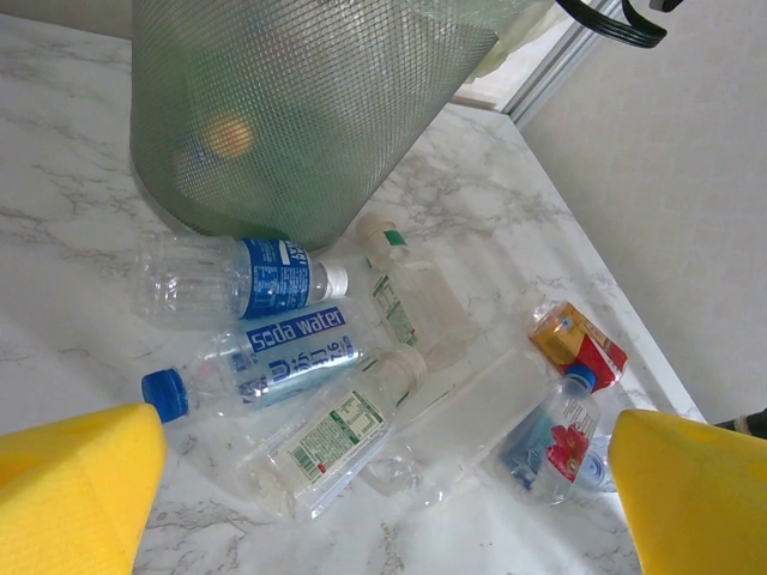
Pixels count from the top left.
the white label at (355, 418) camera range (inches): 12.4
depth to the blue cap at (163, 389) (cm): 28.4
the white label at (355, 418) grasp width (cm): 2.8
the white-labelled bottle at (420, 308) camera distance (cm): 41.3
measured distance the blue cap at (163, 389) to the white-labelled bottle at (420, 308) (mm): 215
